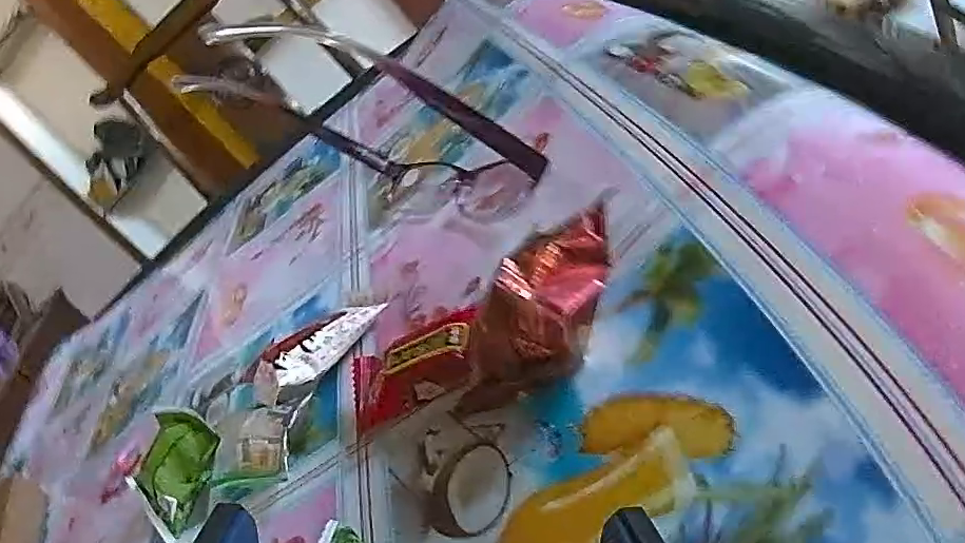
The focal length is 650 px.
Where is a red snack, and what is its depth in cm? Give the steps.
Location: (425, 362)
Edge pixels: (402, 337), (433, 400)
Apparent size = √((433 − 402)² + (400 − 337)²) = 70 px
True size ≈ 2.6 cm
Depth = focal length × true size ÷ apparent size = 650 × 2.6 ÷ 70 = 24.1 cm
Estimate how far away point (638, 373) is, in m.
0.174
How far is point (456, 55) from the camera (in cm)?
45.1
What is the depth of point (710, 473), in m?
0.140
